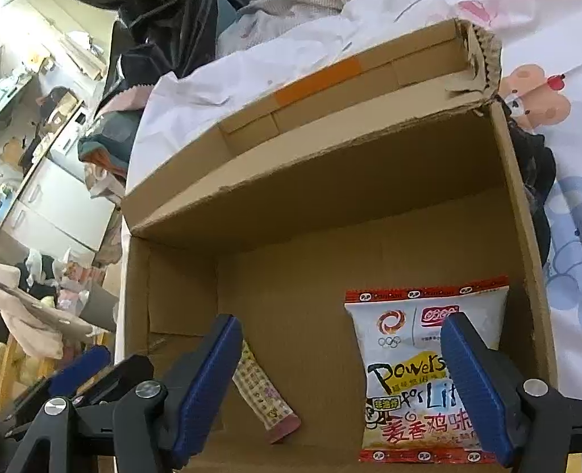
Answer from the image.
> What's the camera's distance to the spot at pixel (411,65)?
Around 27.7 centimeters
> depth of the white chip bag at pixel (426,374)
Around 17.5 centimeters
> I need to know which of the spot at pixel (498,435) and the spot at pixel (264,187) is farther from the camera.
The spot at pixel (264,187)
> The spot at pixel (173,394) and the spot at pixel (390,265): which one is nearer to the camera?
The spot at pixel (173,394)
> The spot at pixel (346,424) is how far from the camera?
Around 22.6 centimeters
